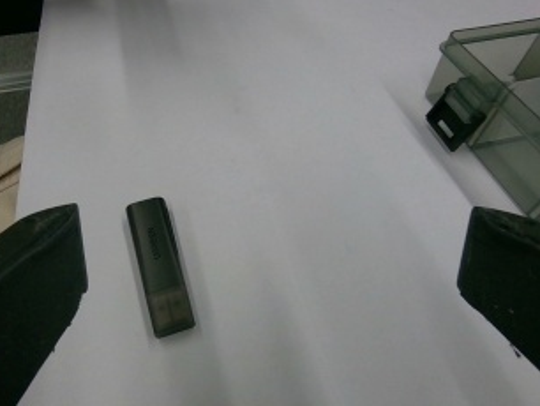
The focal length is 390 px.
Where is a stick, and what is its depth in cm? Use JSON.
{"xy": [159, 267], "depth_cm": 16.0}
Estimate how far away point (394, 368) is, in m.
0.144
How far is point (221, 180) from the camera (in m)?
0.199
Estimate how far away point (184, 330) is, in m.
0.153
